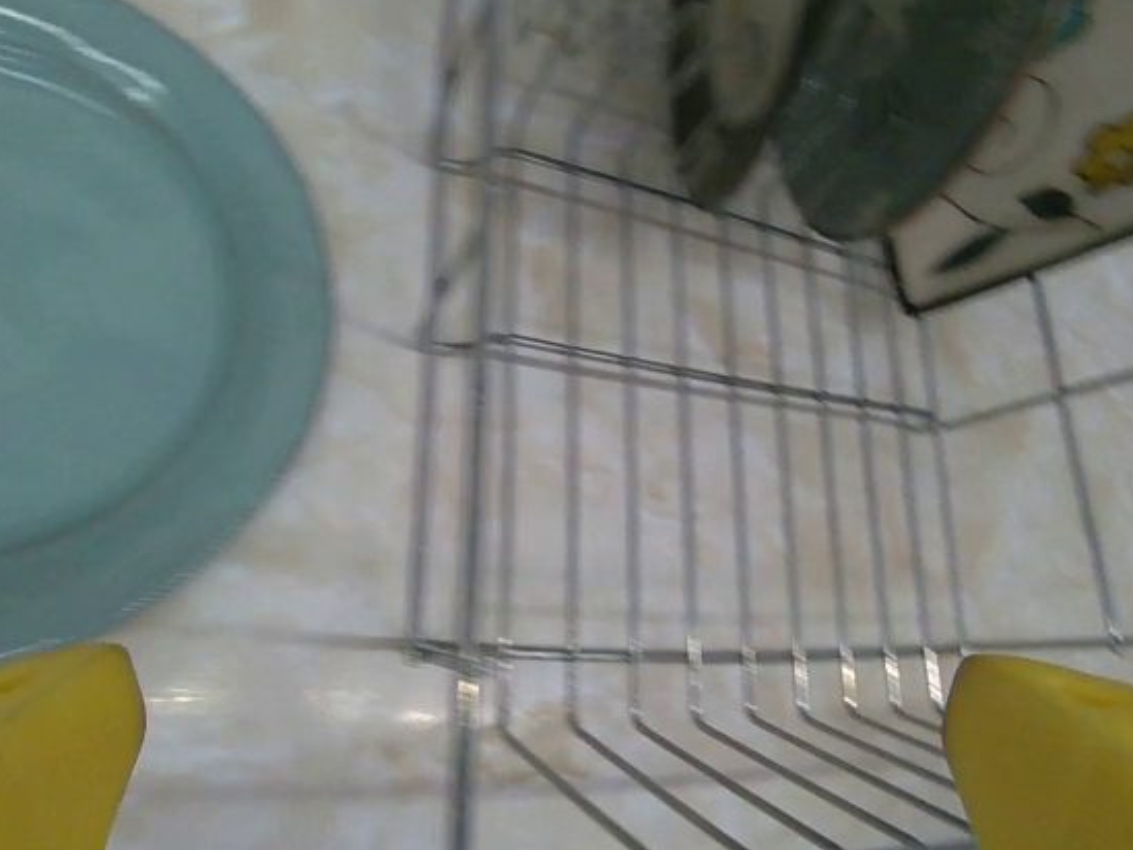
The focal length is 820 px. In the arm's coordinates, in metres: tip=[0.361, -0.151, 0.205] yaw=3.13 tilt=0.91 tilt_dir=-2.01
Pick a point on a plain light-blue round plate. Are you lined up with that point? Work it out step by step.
Plain light-blue round plate: at (56, 306)
Where the gripper would land, going straight down: (251, 687)
Offset right in the picture ≈ -0.073 m
Offset up in the picture ≈ 0.110 m
Picture right, in the arm's axes = (cos(yaw), sin(yaw)) = (cos(3.13), sin(3.13)) = (-1.000, 0.012)
Picture up, in the arm's axes = (-sin(yaw), cos(yaw)) = (-0.012, -1.000)
Move = offset right · picture right + offset up · picture up = -0.073 · (-1.000, 0.012) + 0.110 · (-0.012, -1.000) = (0.072, -0.111) m
New position = tip + move = (0.361, -0.151) + (0.072, -0.111) = (0.433, -0.262) m
Length of the move = √(0.072² + (-0.111)²) = 0.132 m
Lined up (within 0.02 m)? 0.132 ≥ 0.02, so no
